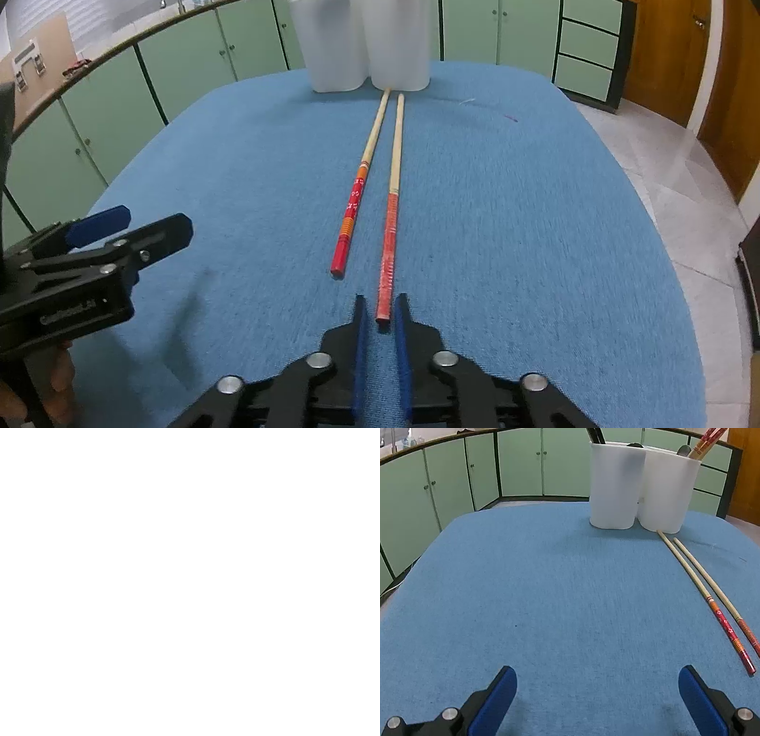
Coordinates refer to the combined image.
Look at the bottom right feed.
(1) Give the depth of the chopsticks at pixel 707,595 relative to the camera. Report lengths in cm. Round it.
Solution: The chopsticks at pixel 707,595 sits about 19 centimetres away.
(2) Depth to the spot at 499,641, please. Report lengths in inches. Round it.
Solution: Maybe 6 inches.
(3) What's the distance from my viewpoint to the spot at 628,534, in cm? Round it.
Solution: 30 centimetres.
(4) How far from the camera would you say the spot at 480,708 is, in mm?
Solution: Depth: 73 millimetres.
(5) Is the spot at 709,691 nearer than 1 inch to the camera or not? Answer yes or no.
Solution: No
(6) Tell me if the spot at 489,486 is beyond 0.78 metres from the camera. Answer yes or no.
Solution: Yes
